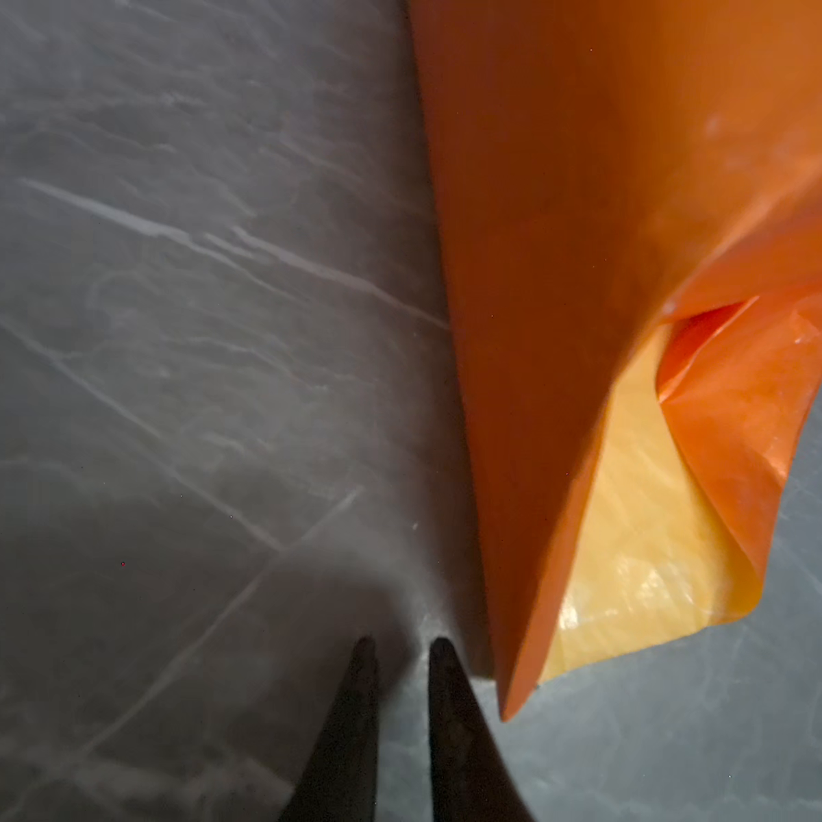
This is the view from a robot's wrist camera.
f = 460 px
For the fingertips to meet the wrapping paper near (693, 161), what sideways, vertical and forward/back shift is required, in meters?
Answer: Right 0.027 m, up 0.088 m and back 0.013 m
